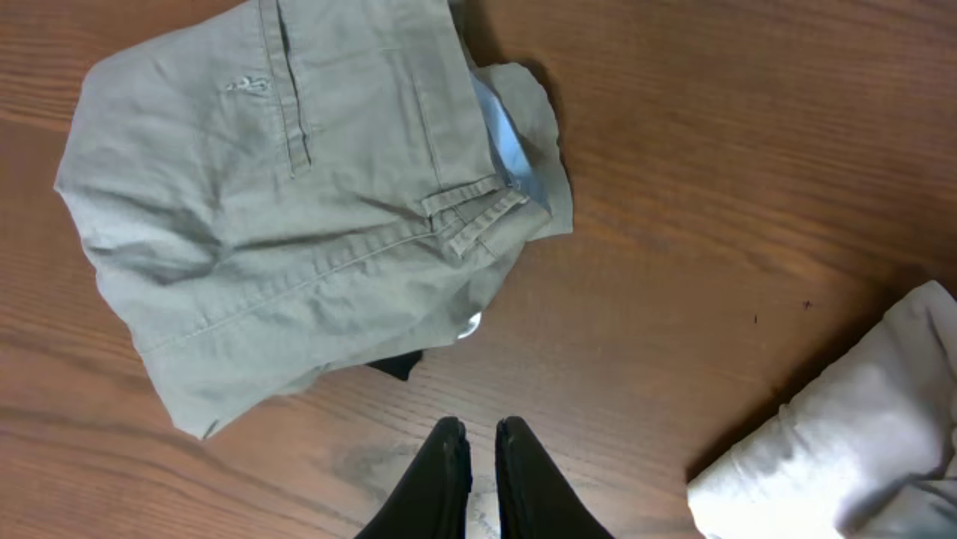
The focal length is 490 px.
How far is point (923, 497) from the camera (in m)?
0.292
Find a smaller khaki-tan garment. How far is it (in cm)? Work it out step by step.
Pixel: (307, 216)
Edges: (98, 272), (544, 95)
Size in pixels = sqrt((544 - 98)^2 + (272 - 95)^2) = 480 px
Actual size: about 28.6 cm
Distance = focal length * actual size / size in pixels = 490 * 28.6 / 480 = 29.2 cm
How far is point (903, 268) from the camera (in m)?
0.351
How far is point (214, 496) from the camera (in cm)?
39.4
